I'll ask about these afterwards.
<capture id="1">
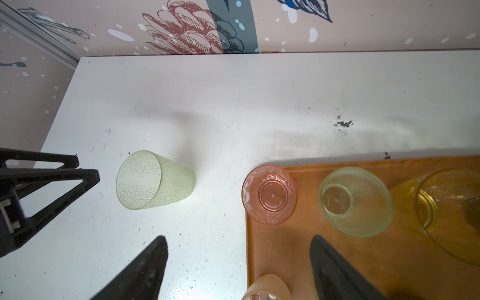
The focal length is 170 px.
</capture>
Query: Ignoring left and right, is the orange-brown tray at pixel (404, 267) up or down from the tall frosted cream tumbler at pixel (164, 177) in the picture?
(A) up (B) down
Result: B
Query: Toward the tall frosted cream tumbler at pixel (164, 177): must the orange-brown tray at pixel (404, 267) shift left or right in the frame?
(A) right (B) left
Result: B
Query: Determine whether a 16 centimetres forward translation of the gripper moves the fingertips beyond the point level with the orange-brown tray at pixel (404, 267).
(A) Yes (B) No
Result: A
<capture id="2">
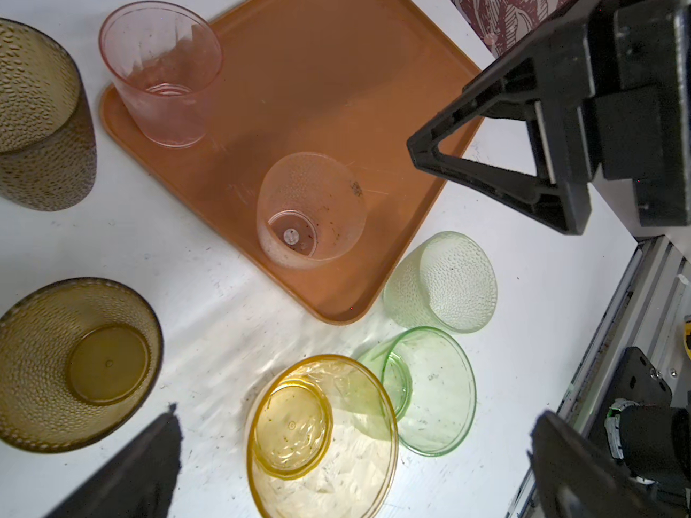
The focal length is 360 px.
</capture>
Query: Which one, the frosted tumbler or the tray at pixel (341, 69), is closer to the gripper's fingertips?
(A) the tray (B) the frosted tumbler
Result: B
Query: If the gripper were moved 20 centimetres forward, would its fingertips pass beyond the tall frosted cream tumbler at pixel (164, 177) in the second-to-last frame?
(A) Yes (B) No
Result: A
